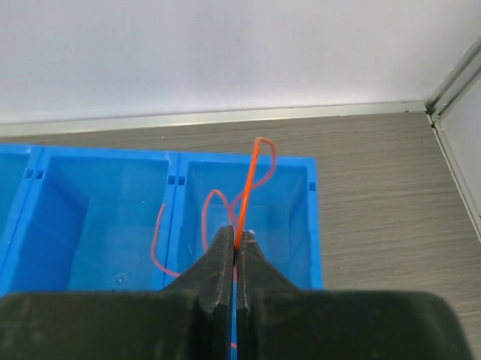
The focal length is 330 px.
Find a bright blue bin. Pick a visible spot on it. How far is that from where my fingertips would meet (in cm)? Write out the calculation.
Where the fingertips would meet: at (235, 241), depth: about 14.9 cm
Bright blue bin: at (85, 231), depth: about 43.4 cm
Forward = object depth - fingertip depth = 43.4 - 14.9 = 28.5 cm
Right of the fingertips: about -20.3 cm
Down from the fingertips: about 2.2 cm
Distance = sqrt(forward^2 + right^2 + down^2) = sqrt(28.5^2 + (-20.3)^2 + 2.2^2) = 35.1 cm
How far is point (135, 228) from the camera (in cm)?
44.0
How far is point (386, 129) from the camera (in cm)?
53.6
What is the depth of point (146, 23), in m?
0.397
